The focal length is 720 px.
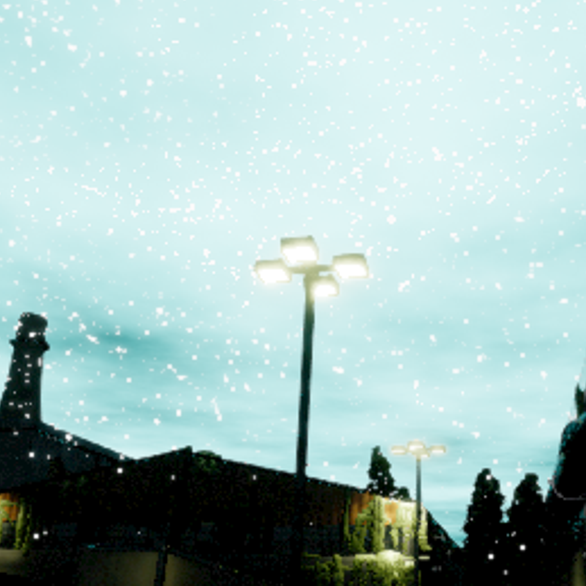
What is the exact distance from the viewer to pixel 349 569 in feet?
103

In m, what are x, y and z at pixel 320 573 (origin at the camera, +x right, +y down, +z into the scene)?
(1.31, 12.99, 31.58)

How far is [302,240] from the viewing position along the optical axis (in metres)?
15.3

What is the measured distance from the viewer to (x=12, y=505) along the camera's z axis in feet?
125

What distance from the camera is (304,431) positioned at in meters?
14.8

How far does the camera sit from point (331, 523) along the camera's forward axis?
32692mm

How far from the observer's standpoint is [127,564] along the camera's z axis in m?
18.8

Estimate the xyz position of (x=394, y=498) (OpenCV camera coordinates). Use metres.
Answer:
(4.81, 9.66, 32.21)

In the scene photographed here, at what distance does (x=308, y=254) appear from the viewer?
15567mm

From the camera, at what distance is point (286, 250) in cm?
1546

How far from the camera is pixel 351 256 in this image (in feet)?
51.9
